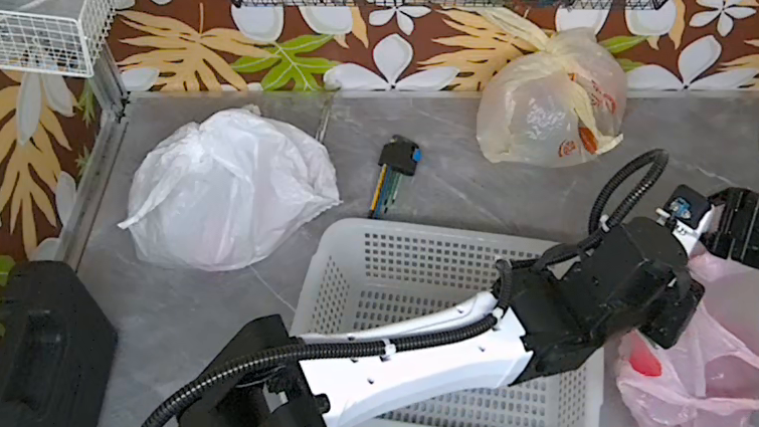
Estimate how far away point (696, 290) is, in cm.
68.2
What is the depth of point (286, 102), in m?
1.224
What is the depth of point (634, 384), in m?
0.720
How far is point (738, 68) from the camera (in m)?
1.235
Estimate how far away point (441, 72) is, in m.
1.239
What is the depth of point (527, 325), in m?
0.588
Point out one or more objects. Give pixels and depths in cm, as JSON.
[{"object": "small black connector with wires", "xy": [398, 160], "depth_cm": 112.4}, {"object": "yellow orange-print plastic bag", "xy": [559, 104], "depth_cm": 106.8}, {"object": "white plastic bag", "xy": [265, 183], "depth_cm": 96.6}]
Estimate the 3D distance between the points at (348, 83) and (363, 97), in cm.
3.5
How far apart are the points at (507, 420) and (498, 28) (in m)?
0.578
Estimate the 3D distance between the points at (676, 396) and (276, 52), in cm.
80.7
